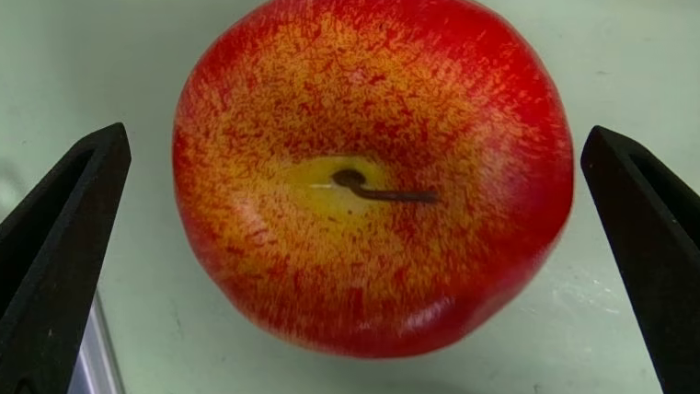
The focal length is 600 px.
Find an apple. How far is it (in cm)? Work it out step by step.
Position in the image: (372, 160)
Edges: (174, 183), (571, 150)
Span in the image = sqrt((571 - 174)^2 + (183 - 150)^2) = 398 px
Real span ≈ 7.1 cm
Distance = focal length * real span / span in the image = 600 * 7.1 / 398 = 10.7 cm
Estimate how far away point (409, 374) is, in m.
0.182
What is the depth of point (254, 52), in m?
0.103
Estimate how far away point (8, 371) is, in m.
0.070
